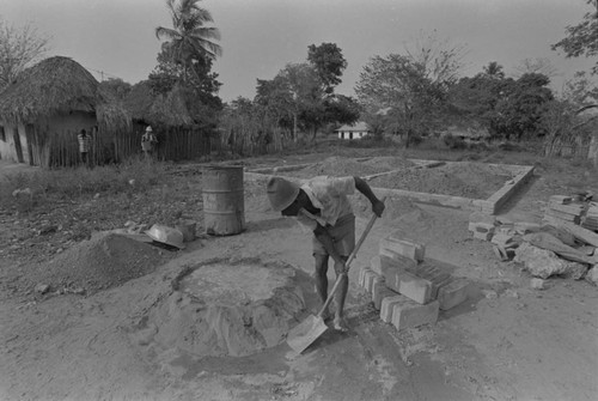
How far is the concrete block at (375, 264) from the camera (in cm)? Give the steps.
Edge pixels: (376, 255), (379, 275)
Real size ≈ 20.9 cm
Size in the image = √((379 - 376)² + (275 - 255)²) = 20 px
Focal length ≈ 330 px
Distance from the camera = focal length · real size / size in the image = 330 · 20.9 / 20 = 344.8 cm
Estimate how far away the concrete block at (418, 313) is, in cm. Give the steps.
Edge pixels: (391, 318), (439, 310)
Real size ≈ 40.7 cm
Size in the image = √((439 - 391)² + (318 - 310)²) = 49 px
Distance from the camera = focal length · real size / size in the image = 330 · 40.7 / 49 = 274.1 cm
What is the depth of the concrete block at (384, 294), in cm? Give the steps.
Edge pixels: (374, 308), (393, 291)
Real size ≈ 23.5 cm
Size in the image = √((393 - 374)² + (308 - 291)²) = 25 px
Distance from the camera = focal length · real size / size in the image = 330 · 23.5 / 25 = 310.2 cm
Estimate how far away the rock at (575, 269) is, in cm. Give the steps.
Edge pixels: (566, 265), (587, 270)
Real size ≈ 24.0 cm
Size in the image = √((587 - 566)² + (270 - 265)²) = 22 px
Distance from the camera = focal length · real size / size in the image = 330 · 24.0 / 22 = 360.0 cm
